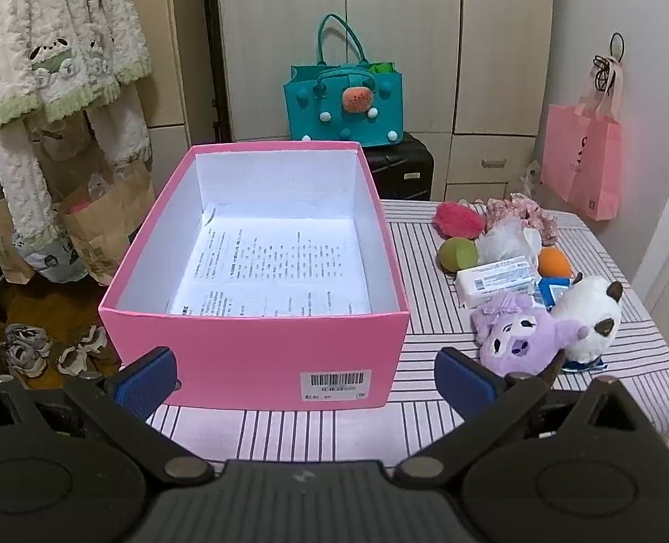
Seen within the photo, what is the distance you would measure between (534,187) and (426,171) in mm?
489

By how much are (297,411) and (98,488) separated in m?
0.275

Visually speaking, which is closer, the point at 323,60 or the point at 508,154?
the point at 323,60

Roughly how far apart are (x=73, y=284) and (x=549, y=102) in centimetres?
189.2

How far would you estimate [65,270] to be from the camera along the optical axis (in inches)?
43.62

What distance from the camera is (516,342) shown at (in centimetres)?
31.6

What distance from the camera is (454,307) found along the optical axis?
408 millimetres

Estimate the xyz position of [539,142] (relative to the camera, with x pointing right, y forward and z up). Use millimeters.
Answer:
(736, 1256, 447)

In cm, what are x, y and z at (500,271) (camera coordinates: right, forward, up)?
(17.6, 40.4, -0.1)

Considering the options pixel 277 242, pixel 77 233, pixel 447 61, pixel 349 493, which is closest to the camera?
pixel 349 493

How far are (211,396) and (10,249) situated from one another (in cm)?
127.0

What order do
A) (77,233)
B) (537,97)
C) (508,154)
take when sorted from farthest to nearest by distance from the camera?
(508,154) → (537,97) → (77,233)

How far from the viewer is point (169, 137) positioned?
4.029 feet

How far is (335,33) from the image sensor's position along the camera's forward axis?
0.992m

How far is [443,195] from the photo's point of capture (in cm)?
137.9

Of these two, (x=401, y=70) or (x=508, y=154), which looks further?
(x=508, y=154)

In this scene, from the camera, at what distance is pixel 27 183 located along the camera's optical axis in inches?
28.78

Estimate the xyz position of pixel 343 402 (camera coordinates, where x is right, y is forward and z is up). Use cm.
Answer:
(0.8, 30.1, -10.1)

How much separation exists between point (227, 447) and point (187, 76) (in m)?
1.212

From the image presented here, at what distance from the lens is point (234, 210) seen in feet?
1.666

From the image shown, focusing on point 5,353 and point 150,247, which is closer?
point 150,247

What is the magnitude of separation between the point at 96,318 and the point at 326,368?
4.178ft

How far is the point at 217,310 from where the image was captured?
39.3cm
